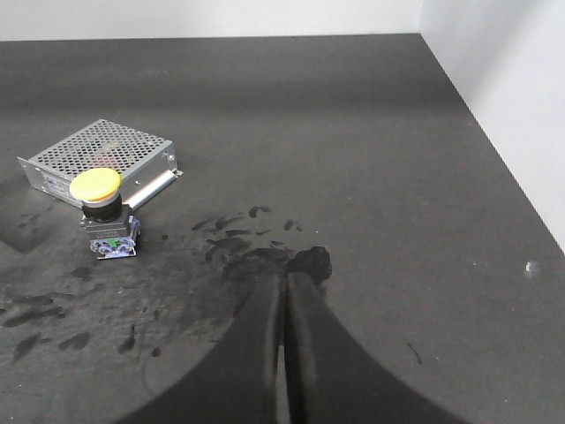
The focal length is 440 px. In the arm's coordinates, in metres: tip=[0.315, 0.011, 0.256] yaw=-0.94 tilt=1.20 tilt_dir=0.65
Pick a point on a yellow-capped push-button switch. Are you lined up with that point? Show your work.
Yellow-capped push-button switch: pixel (97, 185)
Where the gripper would land if lowered vertically: (282, 306)
Error right in the image ≈ -0.146 m
Error up in the image ≈ 0.191 m
Image right, in the arm's axes = (cos(yaw), sin(yaw)) = (cos(-0.94), sin(-0.94)) = (0.590, -0.808)
Image up, in the arm's axes = (-sin(yaw), cos(yaw)) = (0.808, 0.590)
Move = error right · image right + error up · image up = -0.146 · (0.590, -0.808) + 0.191 · (0.808, 0.590) = (0.068, 0.231) m
Goal = tip + move = (0.315, 0.011) + (0.068, 0.231) = (0.383, 0.242) m
Distance to move = √(0.068² + 0.231²) = 0.241 m
Lined up (within 0.02 m)? 0.241 ≥ 0.02, so no
